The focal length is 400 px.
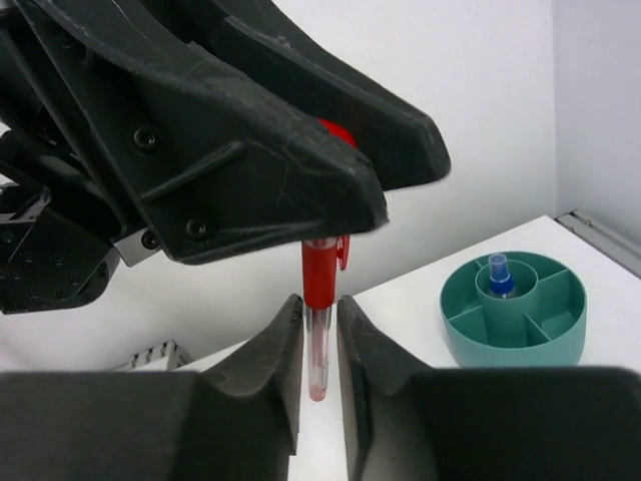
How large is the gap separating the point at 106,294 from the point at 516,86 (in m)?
0.76

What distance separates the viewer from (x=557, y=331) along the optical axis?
1.496 feet

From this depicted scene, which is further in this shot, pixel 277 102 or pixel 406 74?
pixel 406 74

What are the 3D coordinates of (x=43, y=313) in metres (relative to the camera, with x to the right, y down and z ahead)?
(-0.490, 0.121, 0.677)

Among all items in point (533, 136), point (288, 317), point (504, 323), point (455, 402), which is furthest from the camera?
point (533, 136)

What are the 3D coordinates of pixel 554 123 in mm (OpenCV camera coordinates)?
(389, -203, 664)

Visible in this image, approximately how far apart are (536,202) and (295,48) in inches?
29.91

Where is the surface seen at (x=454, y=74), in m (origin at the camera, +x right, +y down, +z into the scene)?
(0.195, -0.256, 0.594)

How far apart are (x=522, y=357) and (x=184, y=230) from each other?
373 millimetres

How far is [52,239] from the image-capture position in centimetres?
19.4

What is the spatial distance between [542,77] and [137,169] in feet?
2.26

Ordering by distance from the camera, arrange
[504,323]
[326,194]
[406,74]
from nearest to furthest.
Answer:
[326,194] → [504,323] → [406,74]

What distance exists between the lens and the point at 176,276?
0.68 m

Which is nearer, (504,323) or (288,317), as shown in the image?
(288,317)

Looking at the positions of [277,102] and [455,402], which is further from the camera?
[277,102]

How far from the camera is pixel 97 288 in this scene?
0.706 ft

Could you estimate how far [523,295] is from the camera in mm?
423

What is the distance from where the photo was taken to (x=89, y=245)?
197 mm

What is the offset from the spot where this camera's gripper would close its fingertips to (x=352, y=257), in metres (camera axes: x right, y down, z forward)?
(0.051, 0.002, 0.585)

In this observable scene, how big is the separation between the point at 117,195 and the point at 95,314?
674 millimetres

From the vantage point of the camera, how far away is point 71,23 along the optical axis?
0.307ft

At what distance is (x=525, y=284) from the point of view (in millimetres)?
421

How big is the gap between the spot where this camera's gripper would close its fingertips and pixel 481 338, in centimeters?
36.2

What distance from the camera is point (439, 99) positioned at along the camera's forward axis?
24.02 inches

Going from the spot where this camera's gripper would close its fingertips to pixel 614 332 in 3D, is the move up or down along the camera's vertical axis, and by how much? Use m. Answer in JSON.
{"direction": "down", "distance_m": 0.081}

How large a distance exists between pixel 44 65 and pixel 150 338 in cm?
71.0

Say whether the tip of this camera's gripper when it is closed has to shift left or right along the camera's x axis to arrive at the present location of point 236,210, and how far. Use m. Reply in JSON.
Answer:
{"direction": "left", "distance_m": 0.023}
